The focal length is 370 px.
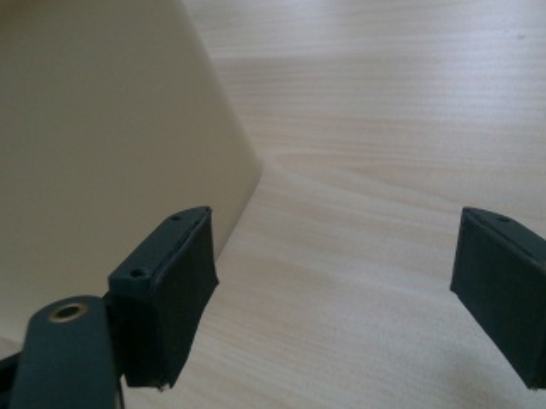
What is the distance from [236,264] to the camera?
18.9 centimetres

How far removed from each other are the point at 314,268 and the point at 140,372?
0.108m

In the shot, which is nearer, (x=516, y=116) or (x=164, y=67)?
(x=164, y=67)

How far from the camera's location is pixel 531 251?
7.1cm

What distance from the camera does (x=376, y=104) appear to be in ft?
0.730

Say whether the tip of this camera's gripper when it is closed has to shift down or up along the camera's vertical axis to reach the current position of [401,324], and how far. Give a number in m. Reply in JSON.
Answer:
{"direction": "down", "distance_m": 0.041}

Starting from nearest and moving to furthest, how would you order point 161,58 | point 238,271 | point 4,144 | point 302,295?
1. point 4,144
2. point 161,58
3. point 302,295
4. point 238,271

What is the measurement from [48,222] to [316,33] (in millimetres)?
255

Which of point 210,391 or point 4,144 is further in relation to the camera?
point 210,391

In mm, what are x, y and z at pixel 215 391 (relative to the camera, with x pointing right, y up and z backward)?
(-23, -77, -154)

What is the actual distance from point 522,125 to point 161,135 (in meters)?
0.170

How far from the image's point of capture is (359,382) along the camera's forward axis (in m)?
0.135

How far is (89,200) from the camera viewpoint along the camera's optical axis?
13.2 centimetres

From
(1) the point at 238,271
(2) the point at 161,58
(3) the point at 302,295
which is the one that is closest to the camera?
(2) the point at 161,58

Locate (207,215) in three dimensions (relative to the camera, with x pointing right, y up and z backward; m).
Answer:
(-0.017, -0.003, -0.097)

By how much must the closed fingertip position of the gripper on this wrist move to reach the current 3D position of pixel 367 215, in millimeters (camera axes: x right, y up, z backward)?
(29, 1, -66)

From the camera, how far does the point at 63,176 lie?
0.124 m

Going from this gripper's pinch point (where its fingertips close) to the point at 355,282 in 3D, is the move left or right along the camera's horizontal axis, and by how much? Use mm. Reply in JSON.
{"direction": "right", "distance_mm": 19}

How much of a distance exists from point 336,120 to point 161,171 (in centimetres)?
11.8

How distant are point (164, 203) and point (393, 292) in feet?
0.336

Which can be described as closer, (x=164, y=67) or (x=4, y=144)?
(x=4, y=144)

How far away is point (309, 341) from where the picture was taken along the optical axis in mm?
151

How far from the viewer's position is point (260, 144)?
0.240 metres

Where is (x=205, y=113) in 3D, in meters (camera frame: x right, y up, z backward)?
(-0.031, 0.042, -0.173)

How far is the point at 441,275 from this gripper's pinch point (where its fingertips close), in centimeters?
6.7

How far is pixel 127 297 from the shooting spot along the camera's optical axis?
2.72 inches

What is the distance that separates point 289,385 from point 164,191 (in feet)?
0.306
